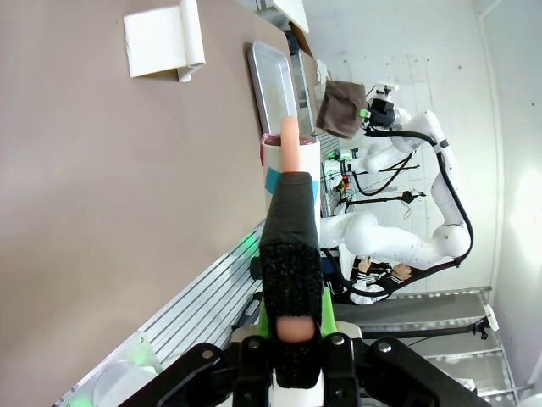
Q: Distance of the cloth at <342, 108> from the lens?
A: 802 millimeters
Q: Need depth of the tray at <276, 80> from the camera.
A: 919 millimeters
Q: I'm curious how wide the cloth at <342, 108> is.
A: 110 millimeters
